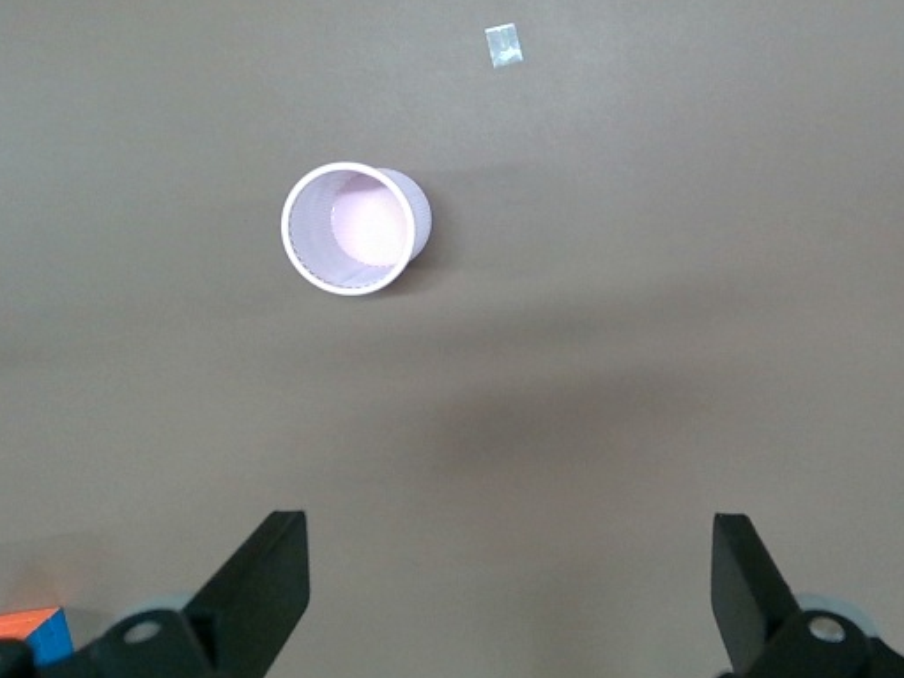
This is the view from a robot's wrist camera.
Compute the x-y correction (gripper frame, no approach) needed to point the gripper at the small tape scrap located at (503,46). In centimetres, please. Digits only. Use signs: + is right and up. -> [-3.2, 20.3]
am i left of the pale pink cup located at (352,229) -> no
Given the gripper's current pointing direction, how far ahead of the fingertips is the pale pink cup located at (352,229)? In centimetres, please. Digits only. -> 39.6
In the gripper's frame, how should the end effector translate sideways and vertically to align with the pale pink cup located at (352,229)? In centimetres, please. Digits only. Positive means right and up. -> [-15.4, 6.0]
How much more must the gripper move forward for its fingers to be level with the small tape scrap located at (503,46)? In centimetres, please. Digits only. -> 39.3
